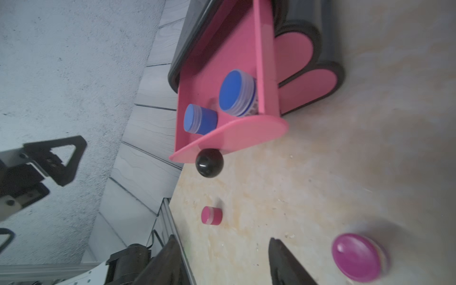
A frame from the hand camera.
A ruler laid along the blue can at (201, 118) would read about 3.9 centimeters.
